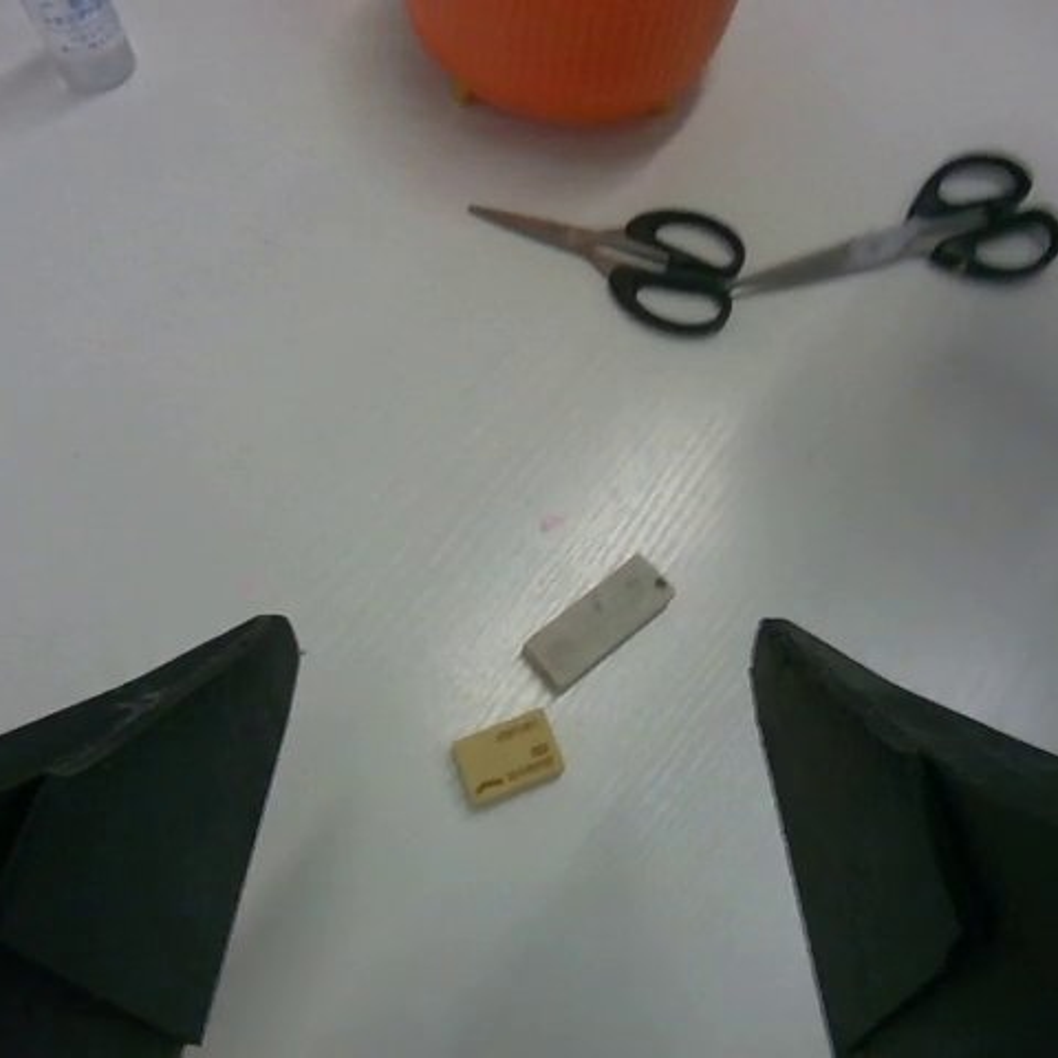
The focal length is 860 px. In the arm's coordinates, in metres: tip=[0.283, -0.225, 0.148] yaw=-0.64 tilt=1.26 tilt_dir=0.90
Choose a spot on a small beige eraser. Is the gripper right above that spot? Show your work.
Small beige eraser: at (510, 759)
Where the gripper would land: (500, 749)
Gap right in the image: about 0.003 m
Gap up in the image: about -0.003 m
Image right, in the arm's axes = (cos(yaw), sin(yaw)) = (cos(-0.64), sin(-0.64)) = (0.802, -0.597)
Image up, in the arm's axes = (-sin(yaw), cos(yaw)) = (0.597, 0.802)
Move = gap right * image right + gap up * image up = 0.003 * (0.802, -0.597) + (-0.003) * (0.597, 0.802) = (0.001, -0.004) m
Target = tip + move = (0.283, -0.225) + (0.001, -0.004) = (0.284, -0.229) m
Distance to move = sqrt(0.001^2 + (-0.004)^2) = 0.004 m
Lined up (within 0.02 m)? 0.004 < 0.02, so yes
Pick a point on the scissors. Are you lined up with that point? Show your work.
Scissors: at (951, 230)
Where the gripper would land: (500, 749)
Gap right in the image: about 0.194 m
Gap up in the image: about 0.224 m
Image right, in the arm's axes = (cos(yaw), sin(yaw)) = (cos(-0.64), sin(-0.64)) = (0.802, -0.597)
Image up, in the arm's axes = (-sin(yaw), cos(yaw)) = (0.597, 0.802)
Move = gap right * image right + gap up * image up = 0.194 * (0.802, -0.597) + 0.224 * (0.597, 0.802) = (0.289, 0.064) m
Target = tip + move = (0.283, -0.225) + (0.289, 0.064) = (0.572, -0.161) m
Distance to move = sqrt(0.289^2 + 0.064^2) = 0.296 m
Lined up (within 0.02 m)? 0.296 >= 0.02, so no
